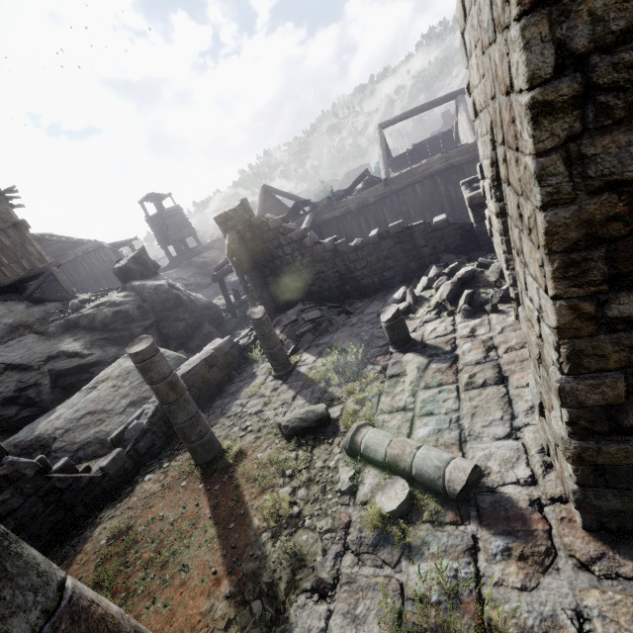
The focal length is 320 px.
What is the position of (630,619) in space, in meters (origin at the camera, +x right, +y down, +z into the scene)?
(2.76, 2.66, 2.78)

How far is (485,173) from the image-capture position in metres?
7.03

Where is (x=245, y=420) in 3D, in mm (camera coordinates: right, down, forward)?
(-1873, 2764, 8383)

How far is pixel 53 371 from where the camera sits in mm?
13352

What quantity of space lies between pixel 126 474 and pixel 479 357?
870 cm

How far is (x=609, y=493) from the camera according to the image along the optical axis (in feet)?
10.1

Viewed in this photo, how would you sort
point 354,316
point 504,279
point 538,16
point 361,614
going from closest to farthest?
1. point 538,16
2. point 361,614
3. point 504,279
4. point 354,316

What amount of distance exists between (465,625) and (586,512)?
1.69 m

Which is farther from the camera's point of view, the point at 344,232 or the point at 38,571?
the point at 344,232

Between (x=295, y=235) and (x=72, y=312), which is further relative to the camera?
(x=72, y=312)

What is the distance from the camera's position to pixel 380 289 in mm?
13438

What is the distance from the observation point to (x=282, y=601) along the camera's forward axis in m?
4.02

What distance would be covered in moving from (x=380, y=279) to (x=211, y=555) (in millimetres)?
10756

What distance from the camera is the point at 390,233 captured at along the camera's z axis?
12.2m

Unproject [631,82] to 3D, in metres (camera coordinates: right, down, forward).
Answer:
(1.71, -1.27, 1.71)

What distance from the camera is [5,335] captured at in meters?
16.7

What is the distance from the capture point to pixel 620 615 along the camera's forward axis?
282 centimetres

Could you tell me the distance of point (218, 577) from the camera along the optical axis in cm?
455

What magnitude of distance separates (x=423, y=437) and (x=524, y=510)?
174 centimetres

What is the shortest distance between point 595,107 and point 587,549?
412 centimetres

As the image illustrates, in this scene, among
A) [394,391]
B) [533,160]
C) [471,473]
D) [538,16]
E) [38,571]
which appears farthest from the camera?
[394,391]

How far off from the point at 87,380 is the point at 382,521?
14627 millimetres

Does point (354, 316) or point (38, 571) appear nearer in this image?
point (38, 571)
